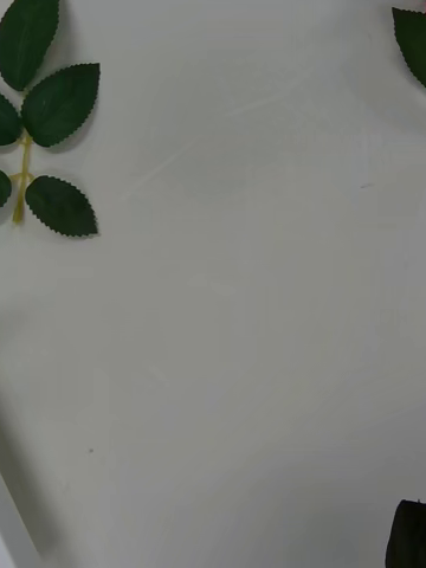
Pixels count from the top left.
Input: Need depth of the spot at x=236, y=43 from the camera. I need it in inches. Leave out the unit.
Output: 10.9
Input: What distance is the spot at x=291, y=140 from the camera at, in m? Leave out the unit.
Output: 0.279
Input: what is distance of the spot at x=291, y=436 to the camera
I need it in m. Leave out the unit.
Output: 0.282
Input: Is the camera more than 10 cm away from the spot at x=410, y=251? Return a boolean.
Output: True
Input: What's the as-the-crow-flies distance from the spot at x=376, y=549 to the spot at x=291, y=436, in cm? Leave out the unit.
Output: 8.9
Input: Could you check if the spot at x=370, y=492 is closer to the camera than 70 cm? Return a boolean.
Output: True
